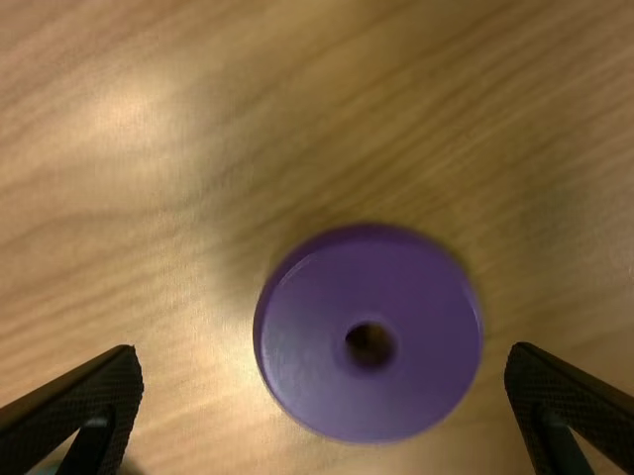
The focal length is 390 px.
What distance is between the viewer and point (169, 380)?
0.151m

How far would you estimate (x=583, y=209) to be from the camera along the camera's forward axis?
13.6 cm

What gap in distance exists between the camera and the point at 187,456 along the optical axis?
0.157 meters

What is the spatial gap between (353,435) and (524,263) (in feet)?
0.282

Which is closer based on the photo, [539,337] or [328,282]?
[328,282]

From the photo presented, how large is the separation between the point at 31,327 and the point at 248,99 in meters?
0.120

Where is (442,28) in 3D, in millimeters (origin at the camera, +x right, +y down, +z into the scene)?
(40, -68, 125)

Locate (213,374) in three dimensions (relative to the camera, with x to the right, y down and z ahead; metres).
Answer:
(-0.042, 0.054, 0.150)

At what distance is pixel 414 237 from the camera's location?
0.131 meters

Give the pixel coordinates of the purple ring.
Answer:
(416, 346)

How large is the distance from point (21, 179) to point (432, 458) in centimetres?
18.9

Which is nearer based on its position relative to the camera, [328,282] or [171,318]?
[328,282]

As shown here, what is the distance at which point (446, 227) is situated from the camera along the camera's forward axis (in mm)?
138

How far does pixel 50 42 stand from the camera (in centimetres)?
12.8

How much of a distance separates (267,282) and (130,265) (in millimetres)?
55

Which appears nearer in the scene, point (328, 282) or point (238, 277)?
point (328, 282)

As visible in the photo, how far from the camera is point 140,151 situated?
13.5cm

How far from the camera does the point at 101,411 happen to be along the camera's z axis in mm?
66
